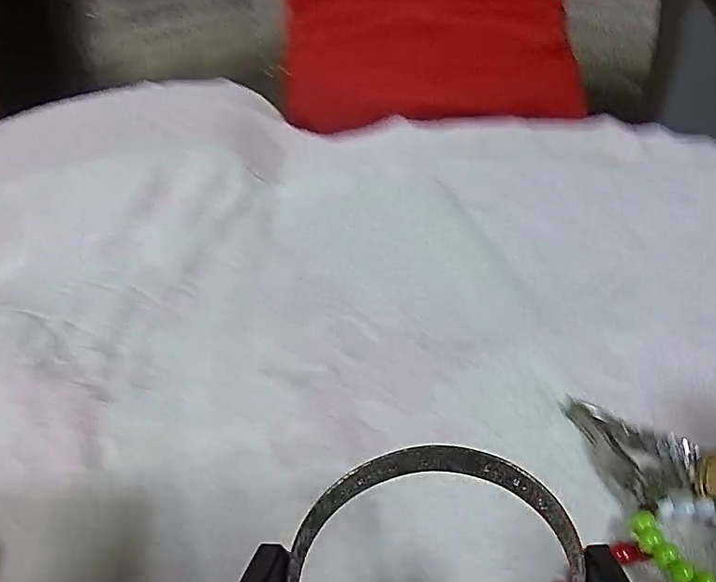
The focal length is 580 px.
Input: How far away from the viewer does the pale pink blanket located at (260, 329) sit? No need to be exact.
Output: 31 centimeters.
Input: Distance between the point at (172, 137) and the pale pink blanket located at (260, 329) please
No need to be exact.
Output: 29 centimeters.
Input: Estimate how far from the lens the red cushion located at (424, 21) is. No need to be exact.
Output: 71 centimeters.
Input: is the point at (50, 46) behind the point at (38, 504) depth-wise
True or false?
Output: True.
Input: Report the depth value at the point at (172, 137). No need to be exact.
Output: 51 centimeters.
Input: How far away does the point at (610, 396) sit from the point where this was shot? No need to be exact.
Output: 24 centimeters.
Input: What depth does the camera see the point at (416, 496) at? No need to be exact.
Output: 21 centimeters.
